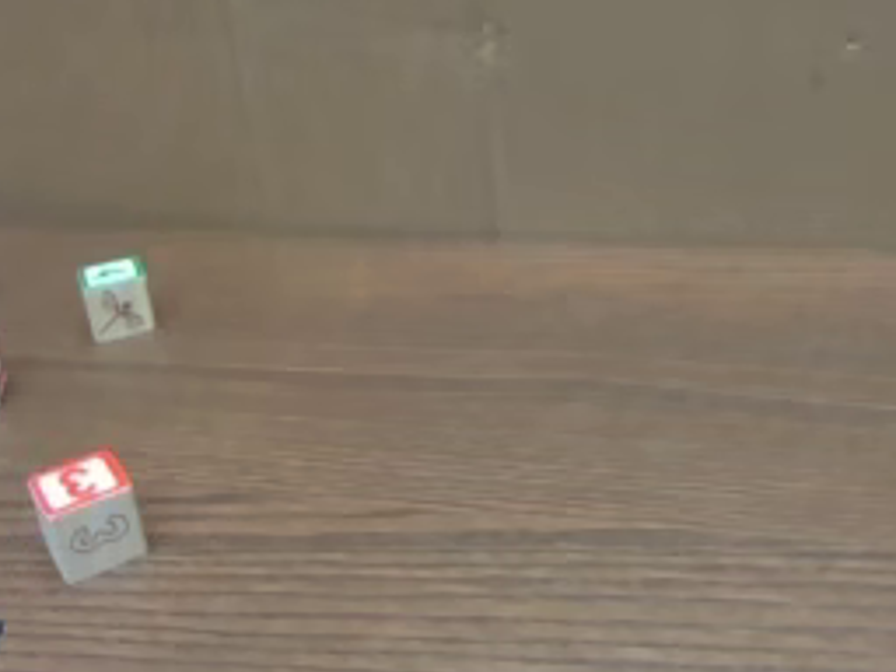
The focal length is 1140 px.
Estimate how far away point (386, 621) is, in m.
0.38
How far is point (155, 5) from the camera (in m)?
0.65
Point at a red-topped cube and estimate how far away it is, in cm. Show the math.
Location: (82, 512)
Endpoints: (71, 460), (107, 569)
Size in the image = sqrt((107 - 71)^2 + (569 - 460)^2) = 115 px
Real size: about 4.1 cm
Depth = focal length * real size / size in the image = 1140 * 4.1 / 115 = 40.6 cm
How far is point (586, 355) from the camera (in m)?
0.53
